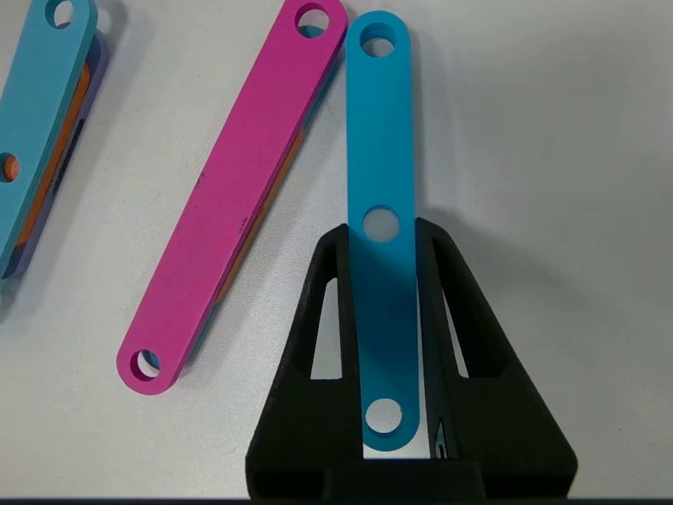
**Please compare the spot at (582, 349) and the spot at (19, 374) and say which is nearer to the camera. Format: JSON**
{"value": "spot at (582, 349)"}

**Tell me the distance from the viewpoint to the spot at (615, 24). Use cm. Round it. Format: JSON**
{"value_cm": 13}

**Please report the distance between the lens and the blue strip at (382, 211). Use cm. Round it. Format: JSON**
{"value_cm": 13}

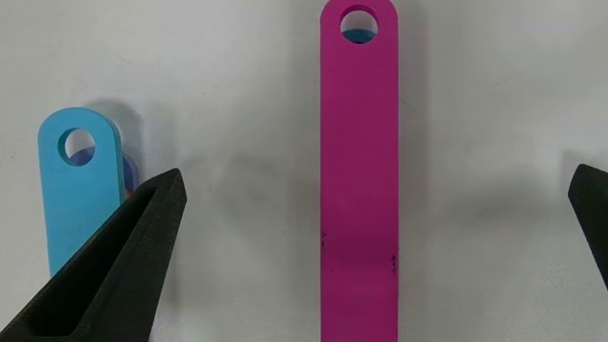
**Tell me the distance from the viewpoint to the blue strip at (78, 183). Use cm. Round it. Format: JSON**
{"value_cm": 13}

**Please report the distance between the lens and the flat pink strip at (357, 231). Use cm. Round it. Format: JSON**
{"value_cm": 12}

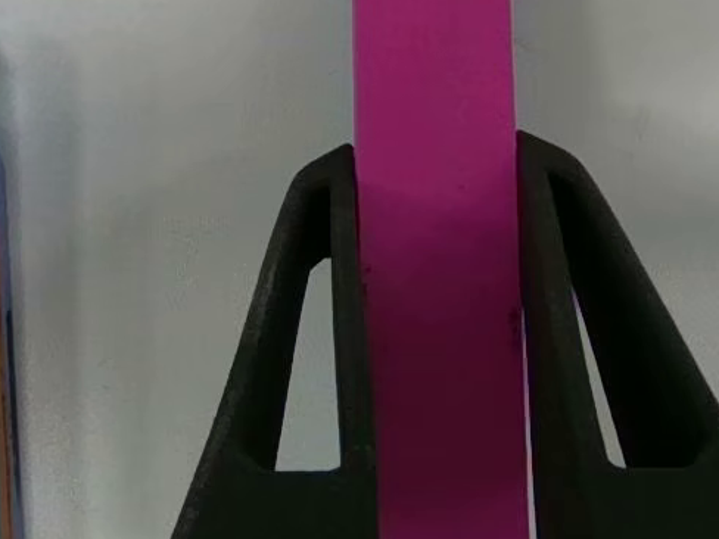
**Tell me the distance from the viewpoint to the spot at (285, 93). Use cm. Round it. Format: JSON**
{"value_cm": 13}

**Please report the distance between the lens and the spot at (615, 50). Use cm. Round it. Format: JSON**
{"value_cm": 13}

